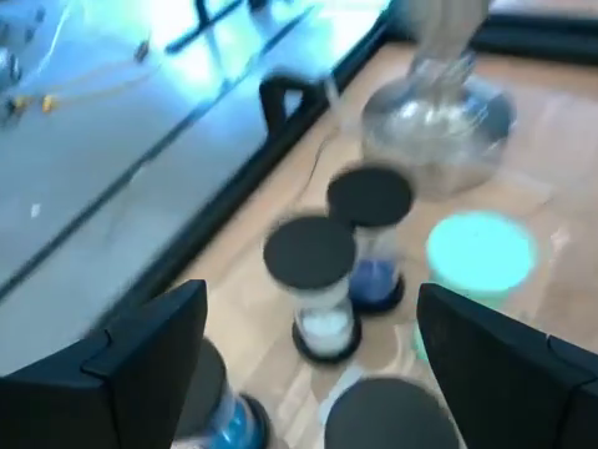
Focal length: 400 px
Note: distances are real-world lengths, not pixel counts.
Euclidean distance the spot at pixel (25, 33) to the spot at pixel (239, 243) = 384 cm
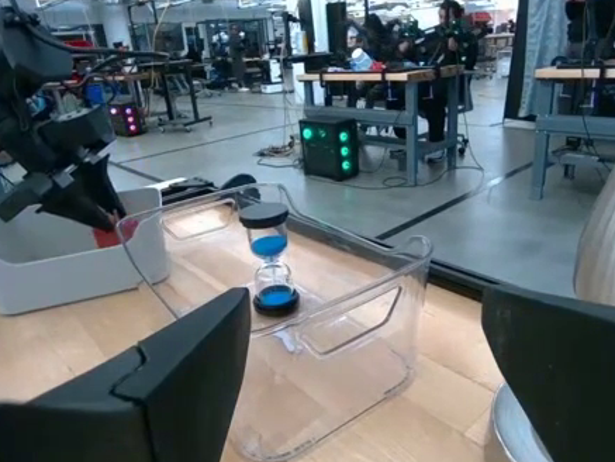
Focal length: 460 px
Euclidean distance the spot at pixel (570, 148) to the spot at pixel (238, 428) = 340 cm
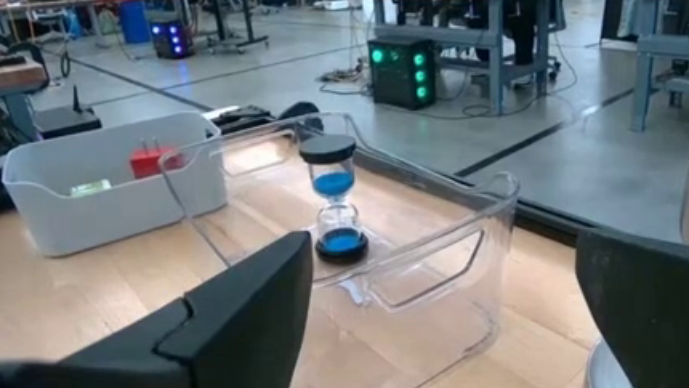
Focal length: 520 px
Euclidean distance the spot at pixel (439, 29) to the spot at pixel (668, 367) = 352 cm
